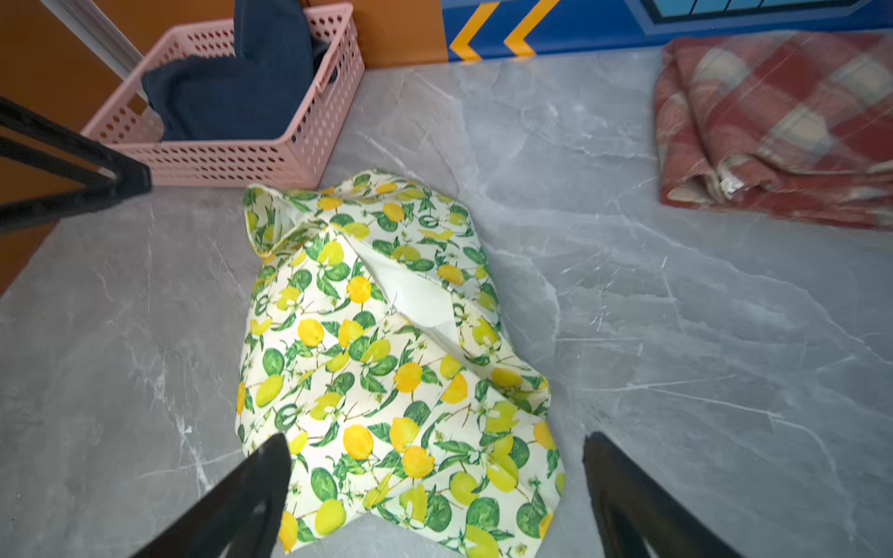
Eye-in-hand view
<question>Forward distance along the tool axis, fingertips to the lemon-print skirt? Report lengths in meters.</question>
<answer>Counting only the direction the gripper points, the lemon-print skirt is ahead of the jaw tips by 0.119 m.</answer>
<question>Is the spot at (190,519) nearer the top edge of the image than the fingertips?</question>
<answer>No.</answer>
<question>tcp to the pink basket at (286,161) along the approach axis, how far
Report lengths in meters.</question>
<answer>Along where the gripper points, the separation between its tips and the pink basket is 0.318 m.</answer>
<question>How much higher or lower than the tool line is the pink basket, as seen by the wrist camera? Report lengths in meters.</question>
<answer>The TCP, moving up or down in the tool frame to center on the pink basket, needs to go 0.029 m up.</answer>
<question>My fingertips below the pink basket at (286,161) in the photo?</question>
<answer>Yes.</answer>
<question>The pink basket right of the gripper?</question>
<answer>No.</answer>
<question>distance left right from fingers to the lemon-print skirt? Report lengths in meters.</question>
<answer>The lateral offset of the lemon-print skirt from the gripper fingertips is 0.038 m to the left.</answer>
